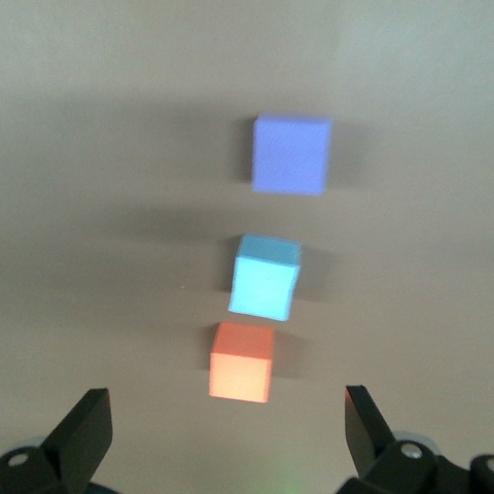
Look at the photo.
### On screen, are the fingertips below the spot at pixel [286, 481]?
No.

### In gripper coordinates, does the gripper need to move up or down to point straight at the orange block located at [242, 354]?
Down.

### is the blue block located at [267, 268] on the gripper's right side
Yes.

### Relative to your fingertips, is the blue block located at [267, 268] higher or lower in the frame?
Higher.

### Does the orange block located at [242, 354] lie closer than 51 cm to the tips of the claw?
Yes.

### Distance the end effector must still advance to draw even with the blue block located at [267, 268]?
Around 21.3 cm.

